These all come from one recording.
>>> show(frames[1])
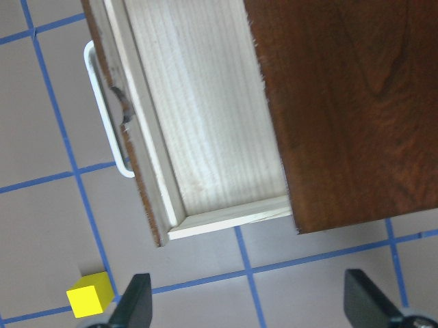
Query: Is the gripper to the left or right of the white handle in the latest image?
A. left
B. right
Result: B. right
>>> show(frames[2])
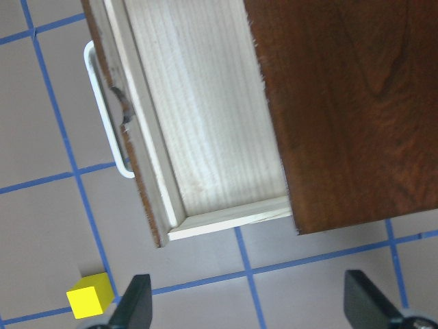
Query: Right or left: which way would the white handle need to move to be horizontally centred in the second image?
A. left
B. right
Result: B. right
